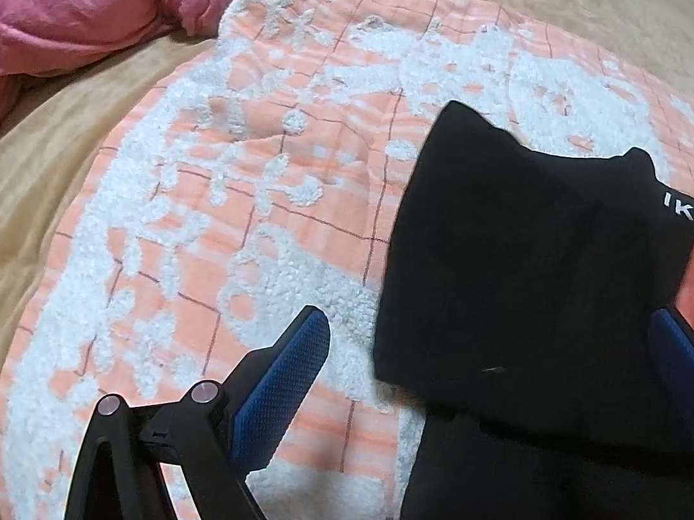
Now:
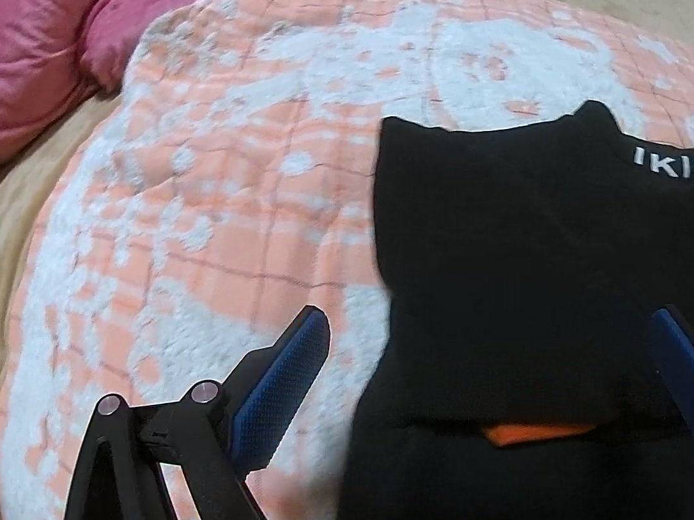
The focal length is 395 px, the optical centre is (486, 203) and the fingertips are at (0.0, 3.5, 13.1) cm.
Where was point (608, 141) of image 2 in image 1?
[645, 182]
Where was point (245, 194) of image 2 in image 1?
[358, 166]
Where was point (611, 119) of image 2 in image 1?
[651, 166]
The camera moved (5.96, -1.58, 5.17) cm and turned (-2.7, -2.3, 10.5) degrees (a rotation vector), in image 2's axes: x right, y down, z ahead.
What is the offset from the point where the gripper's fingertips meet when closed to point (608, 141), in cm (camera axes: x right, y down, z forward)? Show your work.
In image 1: (645, 182)
Lens distortion: too large to triangulate
Depth by eye ≈ 26.5 cm
Right of the camera ≈ 8.6 cm
Down from the camera ≈ -4.4 cm
Offset = (right, down, depth) - fingertips = (8.6, -4.4, 26.5) - (0.0, 3.5, 13.1) = (8.6, -7.9, 13.4) cm
Is that point where the fingertips would close? no
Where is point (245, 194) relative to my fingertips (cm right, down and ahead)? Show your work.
In image 1: (358, 166)
Lens distortion: too large to triangulate
Depth by eye ≈ 19.4 cm
Right of the camera ≈ -13.7 cm
Down from the camera ≈ -0.5 cm
Offset = (right, down, depth) - fingertips = (-13.7, -0.5, 19.4) - (0.0, 3.5, 13.1) = (-13.7, -4.0, 6.3) cm
Is that point where the fingertips would close? no
